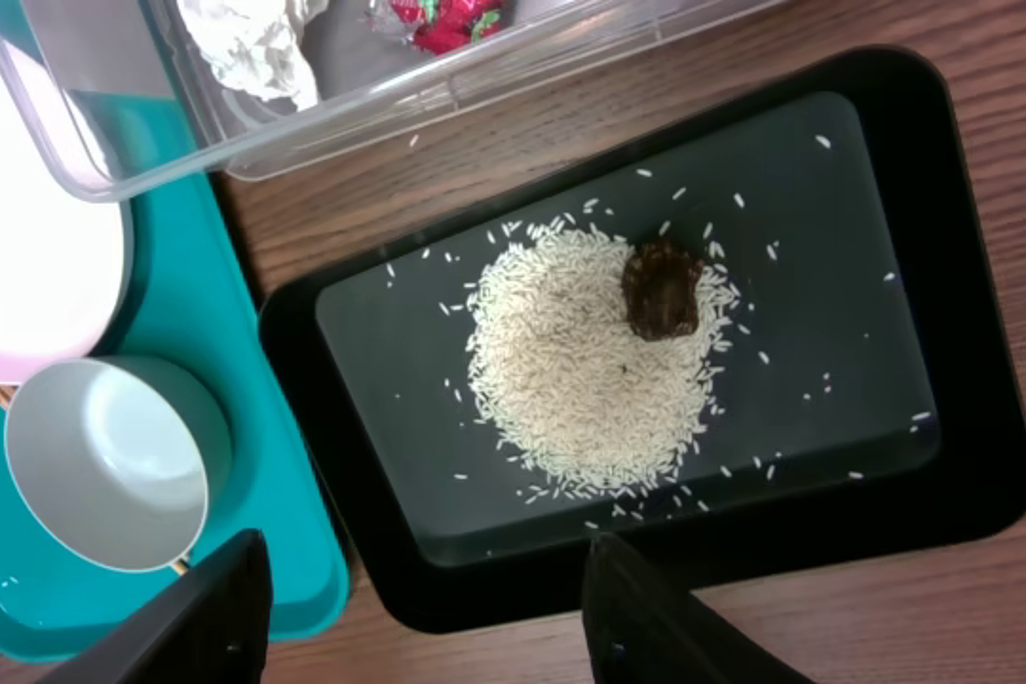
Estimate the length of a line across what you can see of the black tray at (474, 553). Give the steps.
Real span ≈ 27.0 cm
Edges: (307, 438), (989, 277)
Apparent span = √((989 - 307)² + (438 - 277)²) = 701 px
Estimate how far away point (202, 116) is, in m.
0.289
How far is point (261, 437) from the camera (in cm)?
34.2
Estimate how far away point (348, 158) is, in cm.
28.9
